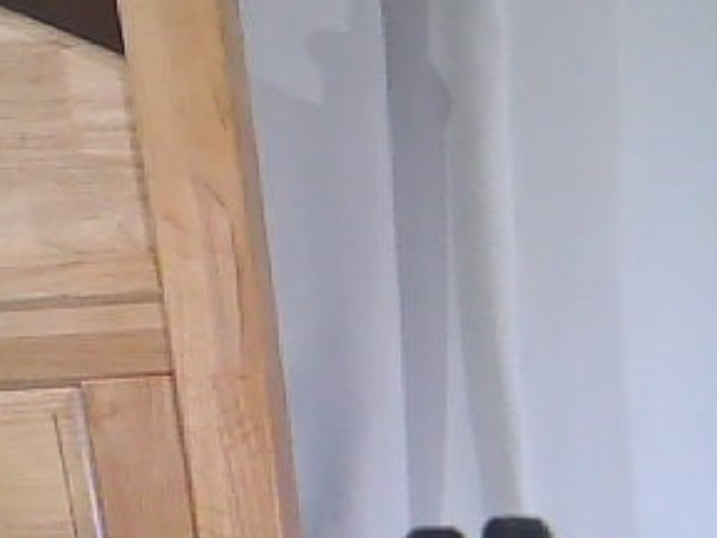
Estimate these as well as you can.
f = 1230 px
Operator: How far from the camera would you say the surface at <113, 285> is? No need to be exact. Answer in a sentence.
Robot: The depth is 0.83 m.
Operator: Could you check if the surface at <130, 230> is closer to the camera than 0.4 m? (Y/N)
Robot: N
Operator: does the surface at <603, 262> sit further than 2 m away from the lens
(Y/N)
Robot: N
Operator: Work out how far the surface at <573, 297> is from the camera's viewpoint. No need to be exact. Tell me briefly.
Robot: Maybe 0.90 m.
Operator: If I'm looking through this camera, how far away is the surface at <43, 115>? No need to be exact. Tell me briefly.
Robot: Looks like 0.81 m.
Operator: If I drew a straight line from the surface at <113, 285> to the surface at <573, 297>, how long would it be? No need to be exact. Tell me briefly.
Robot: Approximately 0.33 m.
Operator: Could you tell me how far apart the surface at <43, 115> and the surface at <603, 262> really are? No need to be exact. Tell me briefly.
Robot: About 0.40 m, straight-line.
